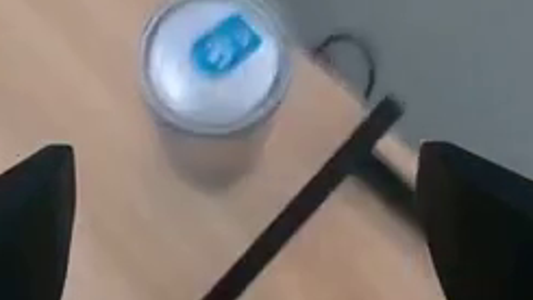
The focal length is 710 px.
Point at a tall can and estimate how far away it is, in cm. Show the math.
Position in the image: (216, 46)
Edges: (142, 85), (288, 85)
Size in pixels = 288 - 142 = 146 px
Real size ~ 4.7 cm
Depth = focal length * real size / size in pixels = 710 * 4.7 / 146 = 22.9 cm
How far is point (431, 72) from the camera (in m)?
1.37
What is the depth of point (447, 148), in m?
0.10
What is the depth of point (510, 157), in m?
1.32
